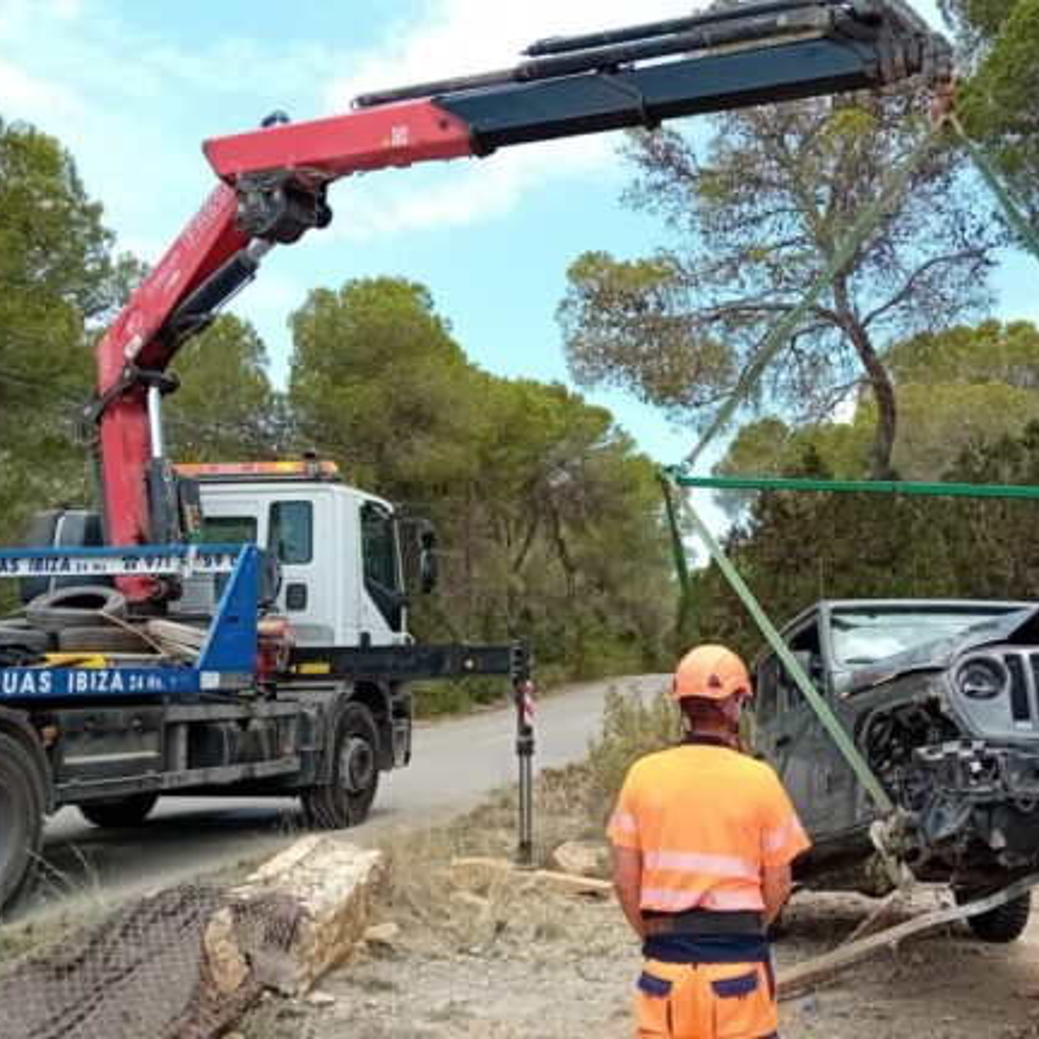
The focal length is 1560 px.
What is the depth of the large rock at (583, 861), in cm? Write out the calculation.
Edges: (551, 855), (608, 860)
Actual size ≈ 36.8 cm
Size in pixels = √((608 − 551)² + (860 − 855)²) = 57 px
Distance from the camera = focal length × actual size ÷ size in pixels = 1560 × 36.8 ÷ 57 = 1007.2 cm
